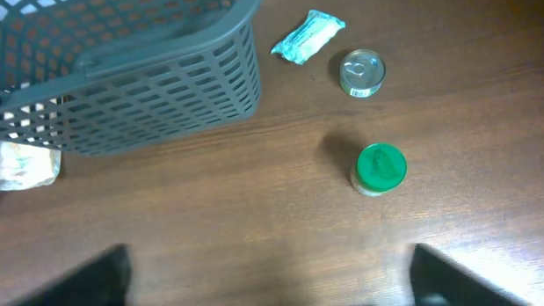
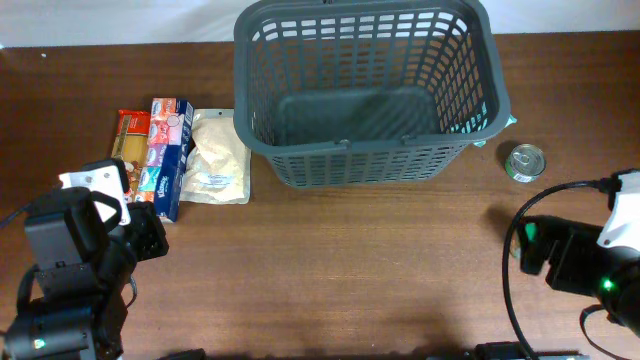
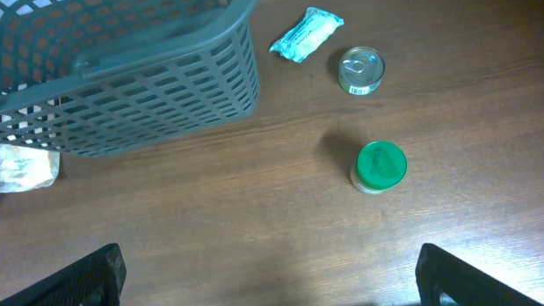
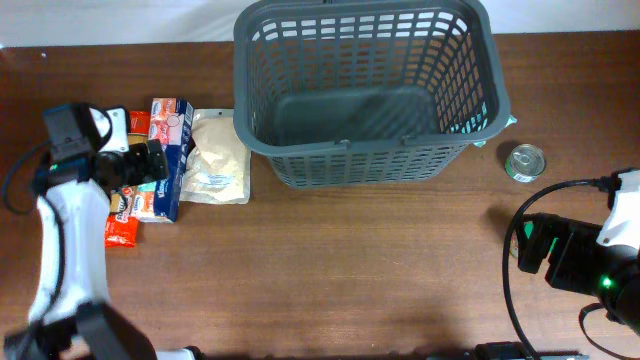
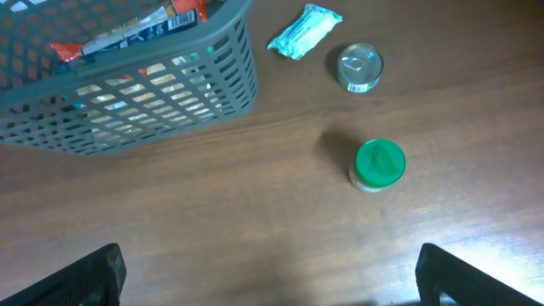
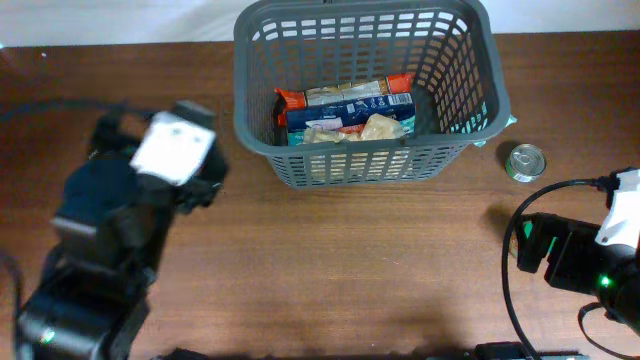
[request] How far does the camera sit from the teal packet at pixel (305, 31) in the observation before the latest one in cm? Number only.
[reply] 50.0
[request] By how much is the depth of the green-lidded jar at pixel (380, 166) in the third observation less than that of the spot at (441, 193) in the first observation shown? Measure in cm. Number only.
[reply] 6.3
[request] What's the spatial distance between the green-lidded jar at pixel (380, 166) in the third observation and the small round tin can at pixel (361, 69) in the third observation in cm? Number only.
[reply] 18.5
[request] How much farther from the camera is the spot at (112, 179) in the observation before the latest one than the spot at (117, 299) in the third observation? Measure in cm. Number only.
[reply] 42.9
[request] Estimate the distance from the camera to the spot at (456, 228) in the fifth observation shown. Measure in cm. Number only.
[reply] 42.9
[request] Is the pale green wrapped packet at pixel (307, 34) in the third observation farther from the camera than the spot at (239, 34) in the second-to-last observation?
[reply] Yep.
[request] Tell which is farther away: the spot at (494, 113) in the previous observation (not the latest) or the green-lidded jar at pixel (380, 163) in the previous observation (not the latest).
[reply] spot at (494, 113) in the previous observation (not the latest)
